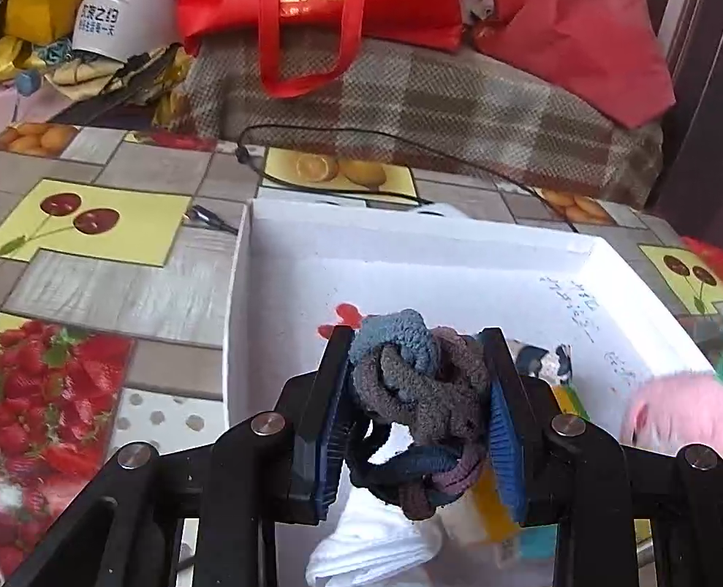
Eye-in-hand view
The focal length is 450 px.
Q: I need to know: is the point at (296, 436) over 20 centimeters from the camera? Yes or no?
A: No
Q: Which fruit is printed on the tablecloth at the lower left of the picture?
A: Strawberries
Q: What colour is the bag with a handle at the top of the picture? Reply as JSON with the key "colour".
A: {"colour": "red"}
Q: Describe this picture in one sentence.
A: A black gripper holds a bundle of knotted, muted-coloured fabric over an open white box of assorted items, which sits on a table with a fruit-patterned cover.
